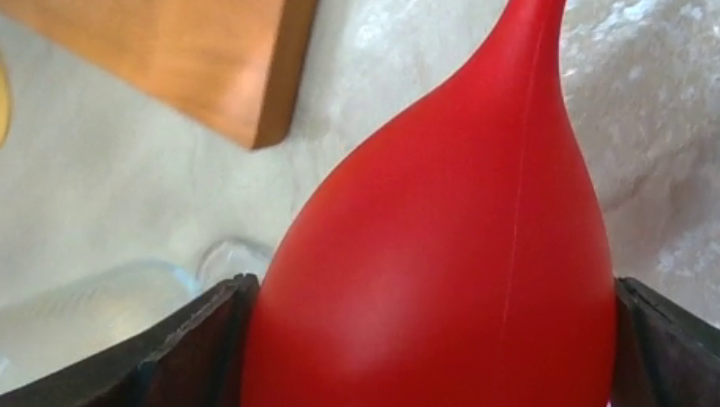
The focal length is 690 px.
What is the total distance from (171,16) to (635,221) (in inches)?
7.31

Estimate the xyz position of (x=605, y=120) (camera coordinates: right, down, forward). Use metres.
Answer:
(0.075, -0.025, 0.202)

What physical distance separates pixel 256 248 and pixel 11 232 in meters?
0.184

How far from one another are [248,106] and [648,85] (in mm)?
141

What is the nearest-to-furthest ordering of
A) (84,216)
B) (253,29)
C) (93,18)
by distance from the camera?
(253,29)
(93,18)
(84,216)

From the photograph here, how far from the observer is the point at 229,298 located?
0.426 feet

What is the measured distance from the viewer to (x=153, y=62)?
279 mm

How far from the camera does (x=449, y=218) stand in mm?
105

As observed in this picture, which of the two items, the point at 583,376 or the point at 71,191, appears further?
the point at 71,191

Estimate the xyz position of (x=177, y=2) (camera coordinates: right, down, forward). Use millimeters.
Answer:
(-68, -76, 263)

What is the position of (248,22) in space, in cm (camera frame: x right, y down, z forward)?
(-3.9, -6.4, 24.6)

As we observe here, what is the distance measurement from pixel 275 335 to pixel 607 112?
0.134 meters

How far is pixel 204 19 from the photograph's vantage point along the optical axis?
258 millimetres

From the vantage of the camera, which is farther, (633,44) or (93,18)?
(93,18)

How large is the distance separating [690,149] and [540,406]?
0.388 feet

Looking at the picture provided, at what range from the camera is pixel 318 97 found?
26.3cm

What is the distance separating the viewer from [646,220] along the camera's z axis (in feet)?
0.666

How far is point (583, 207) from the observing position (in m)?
0.113

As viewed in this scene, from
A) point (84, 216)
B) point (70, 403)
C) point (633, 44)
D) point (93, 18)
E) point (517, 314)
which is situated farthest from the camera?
point (84, 216)

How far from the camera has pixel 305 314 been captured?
11.0 centimetres

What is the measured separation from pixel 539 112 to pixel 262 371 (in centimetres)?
6.2

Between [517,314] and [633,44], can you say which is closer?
[517,314]

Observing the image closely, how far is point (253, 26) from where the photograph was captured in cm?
24.5
